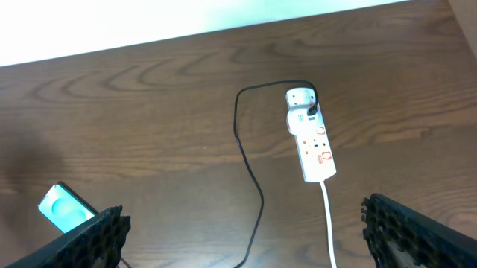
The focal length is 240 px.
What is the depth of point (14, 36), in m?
0.57
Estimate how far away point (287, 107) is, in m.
0.56
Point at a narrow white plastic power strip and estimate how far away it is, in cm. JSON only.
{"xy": [318, 168], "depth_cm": 49.0}
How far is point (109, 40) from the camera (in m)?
0.62
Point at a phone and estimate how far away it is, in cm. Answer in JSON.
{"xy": [65, 208], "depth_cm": 52.8}
